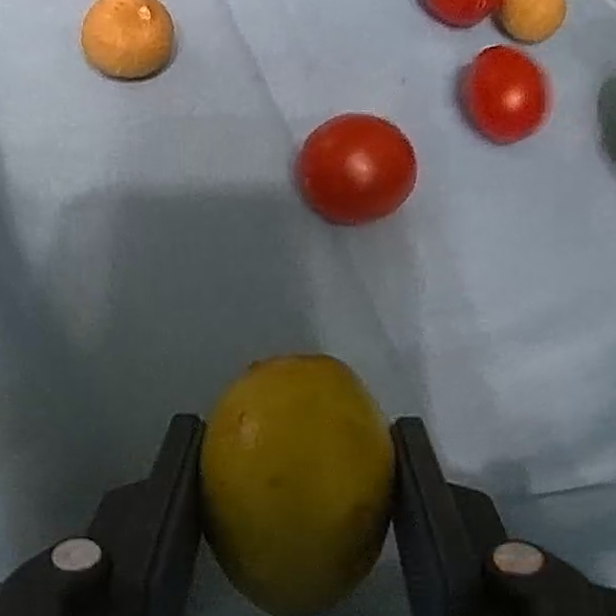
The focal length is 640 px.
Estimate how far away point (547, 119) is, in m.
0.190
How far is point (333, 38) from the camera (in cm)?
19.6
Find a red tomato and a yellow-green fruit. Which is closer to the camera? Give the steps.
Red tomato: at (358, 158), depth ≈ 14.9 cm
Yellow-green fruit: at (294, 461), depth ≈ 9.4 cm
Comparison: 9.4 < 14.9
Closer: yellow-green fruit
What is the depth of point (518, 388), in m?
0.147
